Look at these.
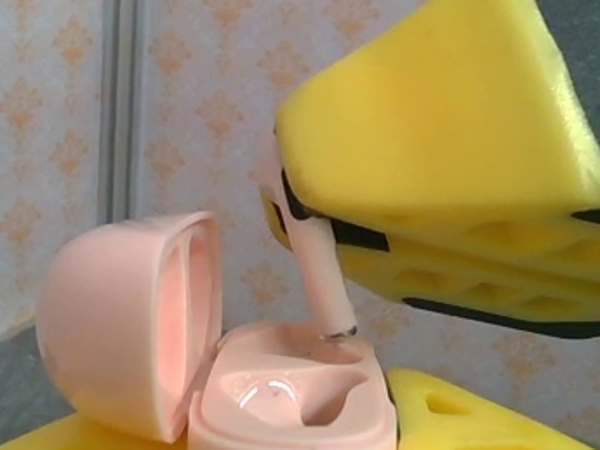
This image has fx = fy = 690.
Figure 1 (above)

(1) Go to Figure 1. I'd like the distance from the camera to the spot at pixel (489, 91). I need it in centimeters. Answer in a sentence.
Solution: Looking through the camera, the spot at pixel (489, 91) is about 8.0 cm away.
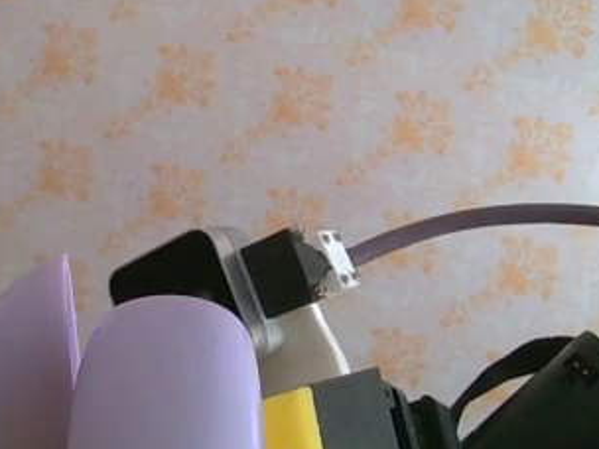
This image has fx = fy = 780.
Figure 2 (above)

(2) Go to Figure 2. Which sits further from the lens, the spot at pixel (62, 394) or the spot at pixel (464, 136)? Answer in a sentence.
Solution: Depth comparison of the spot at pixel (464, 136) and the spot at pixel (62, 394): the farther is the spot at pixel (464, 136).
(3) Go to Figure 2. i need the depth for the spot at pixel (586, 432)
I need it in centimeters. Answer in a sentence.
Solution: The spot at pixel (586, 432) is at a depth of 24.0 cm.
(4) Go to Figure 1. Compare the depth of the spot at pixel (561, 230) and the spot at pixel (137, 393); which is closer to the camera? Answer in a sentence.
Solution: Of the spot at pixel (561, 230) and the spot at pixel (137, 393), the one in front from the camera's view is the spot at pixel (137, 393).
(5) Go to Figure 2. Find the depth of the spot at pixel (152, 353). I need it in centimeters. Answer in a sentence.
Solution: The spot at pixel (152, 353) appears at a camera distance of 7.6 cm.
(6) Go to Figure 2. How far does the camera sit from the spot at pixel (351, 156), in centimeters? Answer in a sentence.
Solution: The depth of the spot at pixel (351, 156) is 62.6 cm.
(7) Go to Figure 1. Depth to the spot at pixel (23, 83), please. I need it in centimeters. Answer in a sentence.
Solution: The distance from the camera to the spot at pixel (23, 83) is 66.9 cm.
